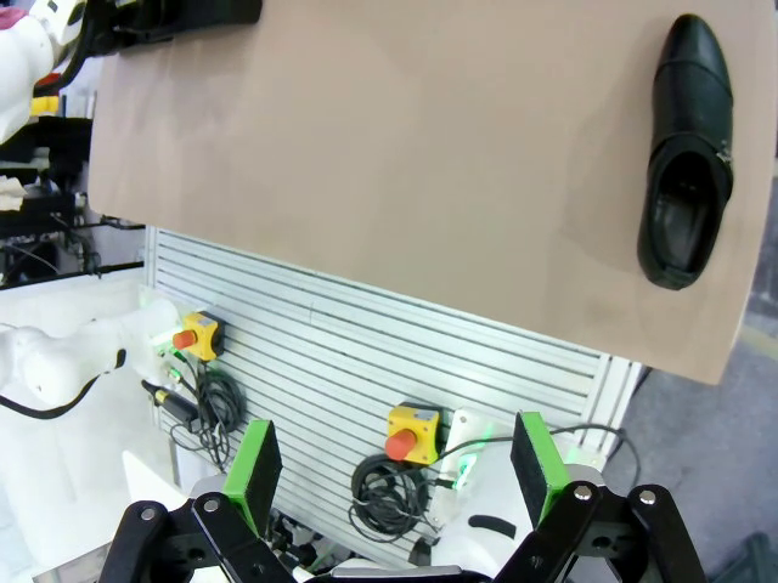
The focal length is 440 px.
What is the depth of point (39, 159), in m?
1.366
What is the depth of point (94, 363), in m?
0.725
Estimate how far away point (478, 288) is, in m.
0.480
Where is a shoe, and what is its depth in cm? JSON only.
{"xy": [689, 167], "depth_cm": 30.5}
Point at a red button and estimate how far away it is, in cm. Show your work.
Position in the image: (401, 442)
Opposite edges: (388, 456), (412, 432)
Size in the image = √((412 − 388)² + (456 − 432)²) = 34 px
Actual size ≈ 5.0 cm
Distance = focal length × actual size / size in the image = 440 × 5.0 / 34 = 64.7 cm
